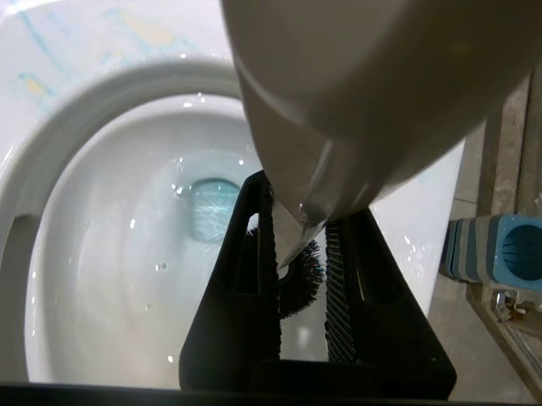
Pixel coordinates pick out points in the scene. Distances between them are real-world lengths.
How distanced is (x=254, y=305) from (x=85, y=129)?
0.958 ft

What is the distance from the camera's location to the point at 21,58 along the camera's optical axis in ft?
0.889

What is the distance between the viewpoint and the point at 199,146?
40.0 cm

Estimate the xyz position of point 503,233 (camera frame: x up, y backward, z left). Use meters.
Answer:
(-0.044, -0.543, -0.331)

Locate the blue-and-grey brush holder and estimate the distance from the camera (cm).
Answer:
(520, 252), 55.7 cm

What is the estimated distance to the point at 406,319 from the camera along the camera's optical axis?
0.079 metres

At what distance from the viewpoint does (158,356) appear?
0.395 metres

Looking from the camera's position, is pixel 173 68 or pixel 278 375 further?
pixel 173 68

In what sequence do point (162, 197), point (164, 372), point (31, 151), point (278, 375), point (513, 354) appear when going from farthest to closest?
point (513, 354) > point (162, 197) > point (164, 372) > point (31, 151) > point (278, 375)

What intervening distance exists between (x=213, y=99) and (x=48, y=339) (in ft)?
0.848

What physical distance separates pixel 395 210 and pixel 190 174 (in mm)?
240

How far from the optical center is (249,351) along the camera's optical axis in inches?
2.85

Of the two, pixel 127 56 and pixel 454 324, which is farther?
pixel 454 324

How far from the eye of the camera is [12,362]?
289mm

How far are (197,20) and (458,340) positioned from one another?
2.278 ft

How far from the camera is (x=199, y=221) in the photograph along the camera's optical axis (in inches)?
18.27

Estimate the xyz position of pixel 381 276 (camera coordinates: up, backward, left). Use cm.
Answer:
(-1.7, -9.0, -2.6)

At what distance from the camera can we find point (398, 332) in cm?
7.6

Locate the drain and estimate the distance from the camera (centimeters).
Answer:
[213, 205], 46.9 centimeters
